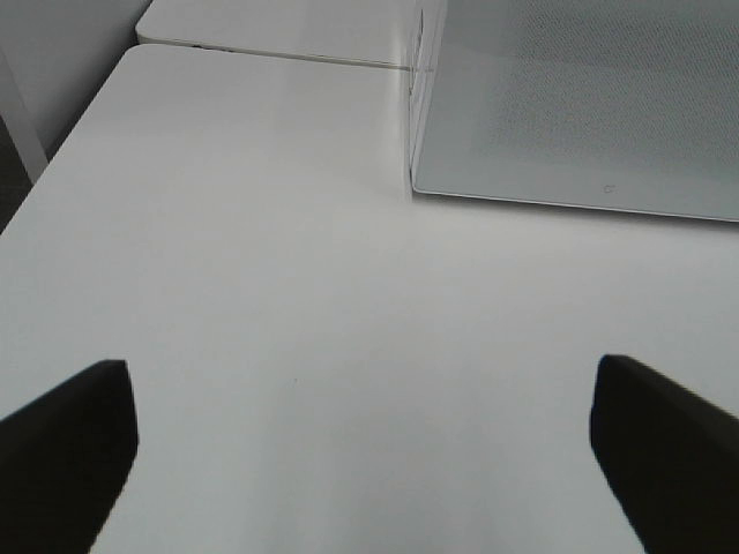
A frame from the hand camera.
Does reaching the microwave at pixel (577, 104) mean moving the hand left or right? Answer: right
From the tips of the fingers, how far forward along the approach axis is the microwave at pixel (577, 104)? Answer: approximately 13.1 inches
